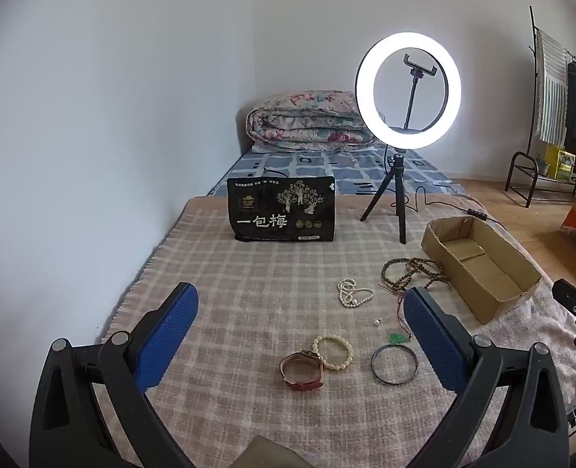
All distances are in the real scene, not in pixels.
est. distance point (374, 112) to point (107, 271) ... 60.5 centimeters
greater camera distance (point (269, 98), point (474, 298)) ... point (269, 98)
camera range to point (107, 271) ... 38.5 centimeters
